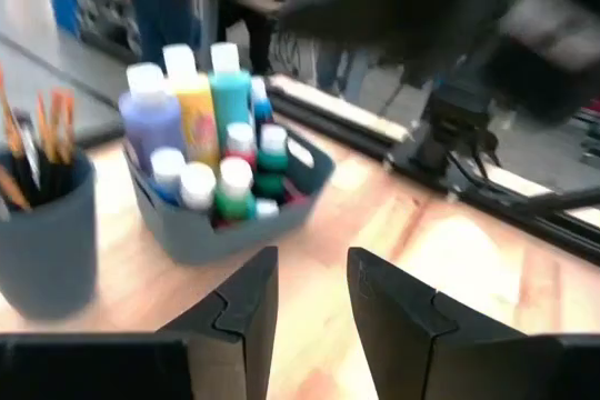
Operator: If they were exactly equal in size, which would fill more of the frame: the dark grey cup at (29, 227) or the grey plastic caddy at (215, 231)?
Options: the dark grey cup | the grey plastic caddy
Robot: the dark grey cup
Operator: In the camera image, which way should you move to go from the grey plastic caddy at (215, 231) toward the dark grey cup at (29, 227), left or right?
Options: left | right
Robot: left
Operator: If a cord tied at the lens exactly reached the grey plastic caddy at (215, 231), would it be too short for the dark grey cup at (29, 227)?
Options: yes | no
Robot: no
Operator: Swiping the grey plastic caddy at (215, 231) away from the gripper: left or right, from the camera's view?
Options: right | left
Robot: left
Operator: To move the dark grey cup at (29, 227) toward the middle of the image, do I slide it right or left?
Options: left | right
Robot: right
